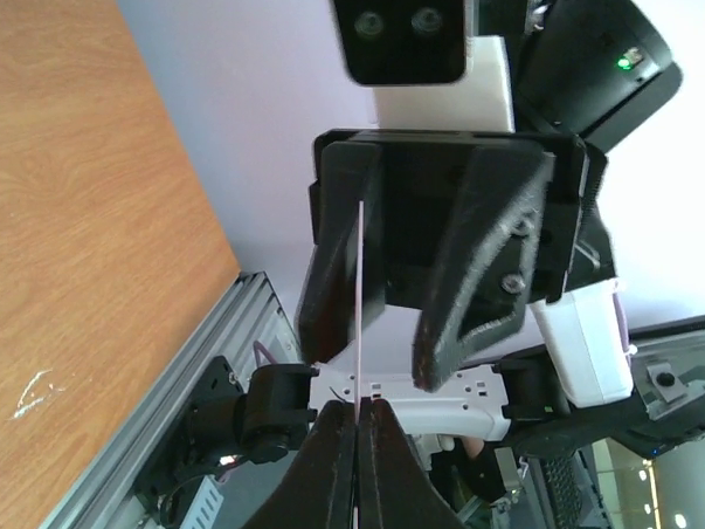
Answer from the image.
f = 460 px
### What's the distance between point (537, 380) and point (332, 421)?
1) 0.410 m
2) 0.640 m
1)

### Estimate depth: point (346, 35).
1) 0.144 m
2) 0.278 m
1)

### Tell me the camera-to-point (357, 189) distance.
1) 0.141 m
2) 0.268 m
1)

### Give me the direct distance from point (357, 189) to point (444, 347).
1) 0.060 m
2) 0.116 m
1)

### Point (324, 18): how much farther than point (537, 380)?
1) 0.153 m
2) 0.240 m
1)

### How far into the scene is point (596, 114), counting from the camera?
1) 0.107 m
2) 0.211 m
2)

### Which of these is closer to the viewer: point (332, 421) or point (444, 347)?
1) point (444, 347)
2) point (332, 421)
2)

